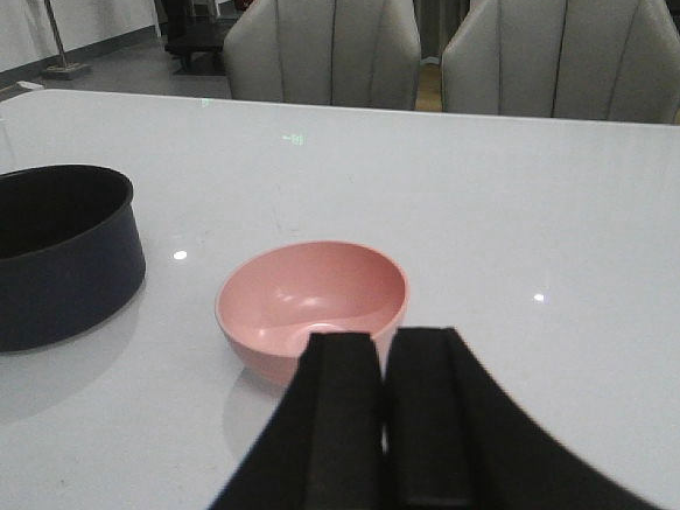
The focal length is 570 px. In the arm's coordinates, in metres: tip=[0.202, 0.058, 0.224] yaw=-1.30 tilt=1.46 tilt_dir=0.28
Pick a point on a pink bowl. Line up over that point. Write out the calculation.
Pink bowl: at (296, 291)
Going straight down, the gripper lands at: (384, 374)
Offset right in the picture ≈ -0.077 m
Offset up in the picture ≈ 0.289 m
Picture right, in the arm's axes = (cos(yaw), sin(yaw)) = (cos(-1.30), sin(-1.30)) = (0.267, -0.964)
Picture up, in the arm's axes = (-sin(yaw), cos(yaw)) = (0.964, 0.267)
Move = offset right × picture right + offset up × picture up = -0.077 × (0.267, -0.964) + 0.289 × (0.964, 0.267) = (0.258, 0.151) m
Target = tip + move = (0.202, 0.058) + (0.258, 0.151) = (0.460, 0.209) m
Length of the move = √(0.258² + 0.151²) = 0.299 m
Lined up already (within 0.02 m)? 0.299 ≥ 0.02, so no
